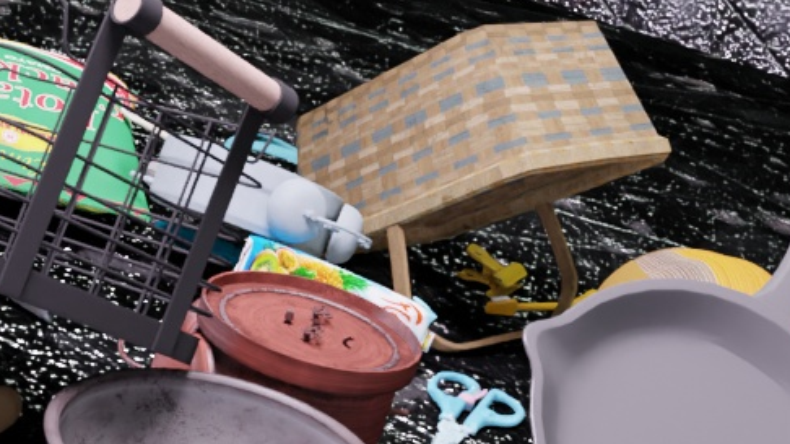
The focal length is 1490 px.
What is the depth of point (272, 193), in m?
1.157
